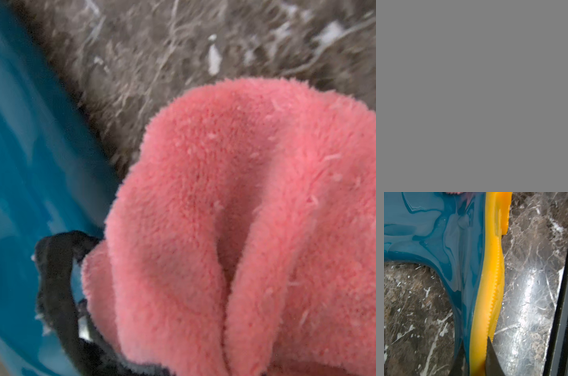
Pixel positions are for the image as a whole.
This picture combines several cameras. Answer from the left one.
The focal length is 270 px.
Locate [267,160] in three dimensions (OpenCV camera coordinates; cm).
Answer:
(2.6, -0.8, 8.4)

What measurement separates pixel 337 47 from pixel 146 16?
3.49 inches

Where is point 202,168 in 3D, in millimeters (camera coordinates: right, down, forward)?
(5, -6, 86)

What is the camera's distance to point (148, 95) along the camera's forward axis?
143 millimetres

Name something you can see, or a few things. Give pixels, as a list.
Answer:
- cloth (259, 237)

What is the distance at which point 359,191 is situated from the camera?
7.5 cm

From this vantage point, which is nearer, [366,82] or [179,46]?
[366,82]

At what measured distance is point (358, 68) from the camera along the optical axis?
9.4 centimetres

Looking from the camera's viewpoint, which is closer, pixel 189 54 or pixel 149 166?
pixel 149 166

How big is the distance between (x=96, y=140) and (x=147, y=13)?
0.069 m

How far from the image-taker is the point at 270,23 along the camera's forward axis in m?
0.108

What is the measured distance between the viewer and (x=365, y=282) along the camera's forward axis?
0.248 feet

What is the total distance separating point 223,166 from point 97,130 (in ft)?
0.337

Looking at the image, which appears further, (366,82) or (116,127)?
(116,127)

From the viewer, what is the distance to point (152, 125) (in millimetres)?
90

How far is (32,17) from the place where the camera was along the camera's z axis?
171 mm

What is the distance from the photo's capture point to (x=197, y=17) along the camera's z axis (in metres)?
0.123

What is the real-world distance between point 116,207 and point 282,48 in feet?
0.285
